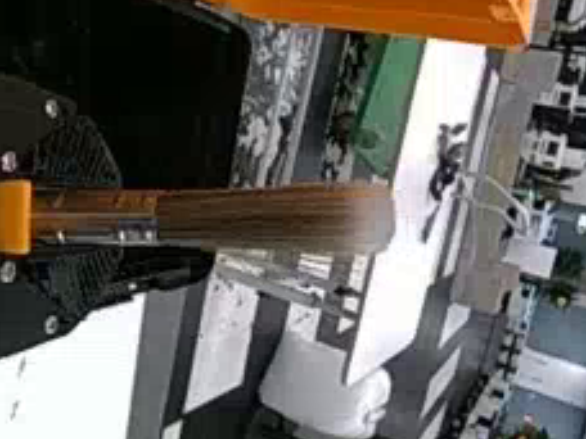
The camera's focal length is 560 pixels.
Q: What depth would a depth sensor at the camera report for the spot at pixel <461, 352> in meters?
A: 8.54
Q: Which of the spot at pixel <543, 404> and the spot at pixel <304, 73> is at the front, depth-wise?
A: spot at pixel <304, 73>
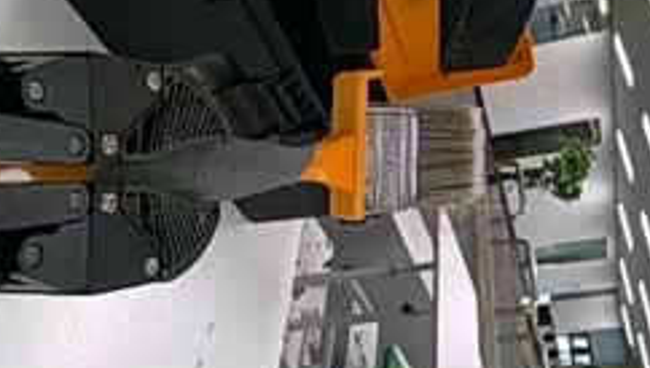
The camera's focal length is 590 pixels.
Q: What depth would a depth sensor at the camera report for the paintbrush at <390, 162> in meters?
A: 0.26
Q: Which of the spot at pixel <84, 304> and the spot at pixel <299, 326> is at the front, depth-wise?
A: spot at pixel <84, 304>
